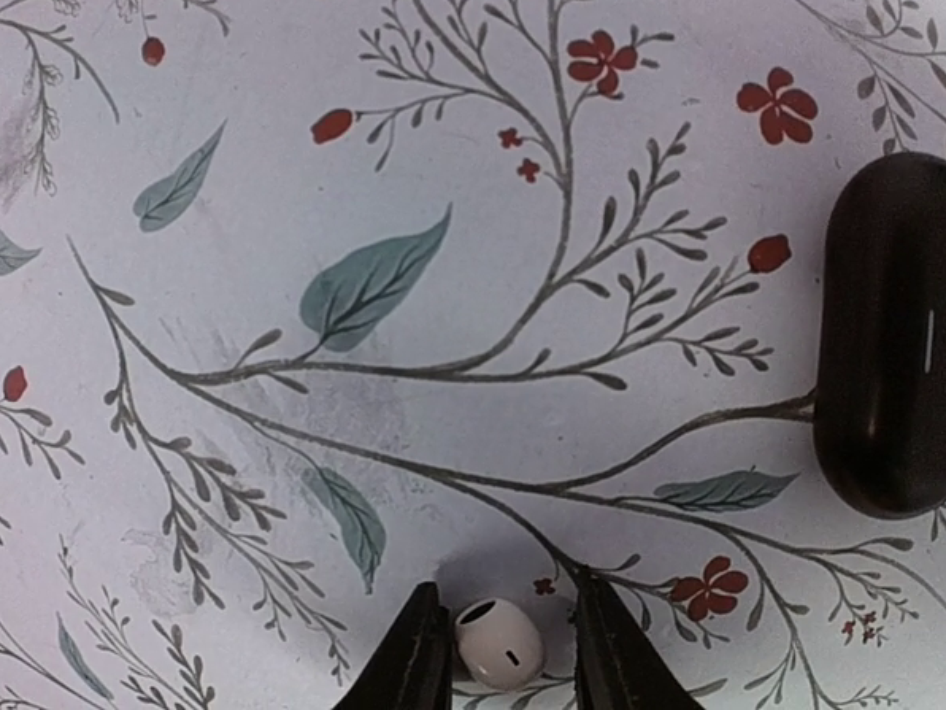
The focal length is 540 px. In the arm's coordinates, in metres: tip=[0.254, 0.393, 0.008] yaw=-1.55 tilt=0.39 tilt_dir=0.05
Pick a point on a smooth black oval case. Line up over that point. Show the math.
Smooth black oval case: at (910, 324)
Spot straight below the gripper: (512, 602)
Error right in the picture ≈ 0.065 m
Error up in the picture ≈ 0.052 m
Picture right, in the arm's axes = (cos(yaw), sin(yaw)) = (cos(-1.55), sin(-1.55)) = (0.021, -1.000)
Picture up, in the arm's axes = (-sin(yaw), cos(yaw)) = (1.000, 0.021)
Move = error right × picture right + error up × picture up = 0.065 × (0.021, -1.000) + 0.052 × (1.000, 0.021) = (0.053, -0.064) m
New position = tip + move = (0.254, 0.393) + (0.053, -0.064) = (0.307, 0.329) m
Length of the move = √(0.053² + (-0.064)²) = 0.083 m
Lined up to begin with (within 0.02 m)? 0.083 ≥ 0.02, so no
